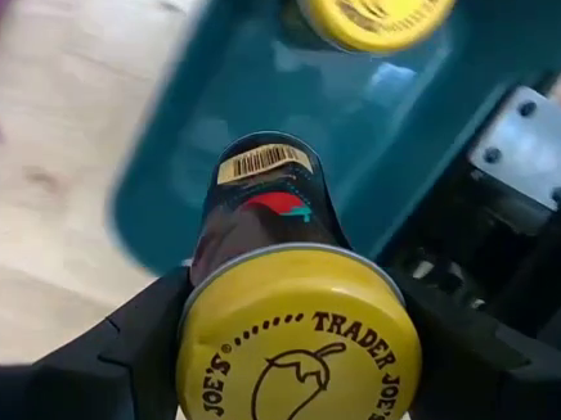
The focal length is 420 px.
How far away from the viewer does the yellow lid at (296,352) sit?
=> Estimated at 7.4 centimetres.
Which one is more in the foreground, the surface at (37,229) or the surface at (418,398)?
=> It's the surface at (418,398).
Say whether the surface at (248,387) is located less than 10 centimetres from the camera that shot this. (yes/no)
=> yes
Give the depth of the surface at (99,299) relative to the camera.
=> Depth: 29.2 centimetres.
